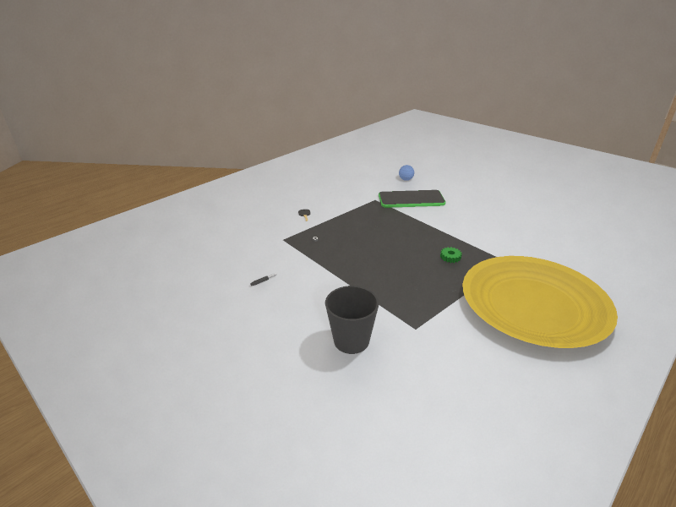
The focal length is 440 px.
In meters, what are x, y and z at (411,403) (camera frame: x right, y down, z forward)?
(0.095, 0.194, 0.571)

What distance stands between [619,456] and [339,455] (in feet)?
1.059

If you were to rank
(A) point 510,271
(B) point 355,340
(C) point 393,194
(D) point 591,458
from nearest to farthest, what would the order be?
(D) point 591,458 → (B) point 355,340 → (A) point 510,271 → (C) point 393,194

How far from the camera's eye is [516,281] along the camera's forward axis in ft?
2.550

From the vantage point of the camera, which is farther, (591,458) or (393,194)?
(393,194)

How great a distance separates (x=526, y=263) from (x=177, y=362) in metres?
0.615

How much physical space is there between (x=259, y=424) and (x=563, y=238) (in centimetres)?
70.4

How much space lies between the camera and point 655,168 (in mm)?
1196

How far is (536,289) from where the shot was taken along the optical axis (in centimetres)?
75.9

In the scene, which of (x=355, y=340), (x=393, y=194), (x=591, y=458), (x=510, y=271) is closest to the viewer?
(x=591, y=458)

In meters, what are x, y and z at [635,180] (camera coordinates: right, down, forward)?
(0.764, -0.188, 1.134)

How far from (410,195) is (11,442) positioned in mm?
1638

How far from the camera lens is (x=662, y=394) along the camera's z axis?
170.9cm

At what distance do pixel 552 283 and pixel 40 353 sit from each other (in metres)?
0.827

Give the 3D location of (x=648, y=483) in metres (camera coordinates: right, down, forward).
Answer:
(0.999, 0.741, 1.419)

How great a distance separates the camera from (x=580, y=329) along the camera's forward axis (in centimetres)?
66.9

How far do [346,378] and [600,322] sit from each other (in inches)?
15.73

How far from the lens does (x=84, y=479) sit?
49.1 cm

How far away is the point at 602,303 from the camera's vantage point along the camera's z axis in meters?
0.707

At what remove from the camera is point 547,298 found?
0.738m

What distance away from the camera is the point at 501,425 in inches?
21.39

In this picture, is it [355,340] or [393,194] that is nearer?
[355,340]

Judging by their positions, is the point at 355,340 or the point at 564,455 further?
the point at 355,340
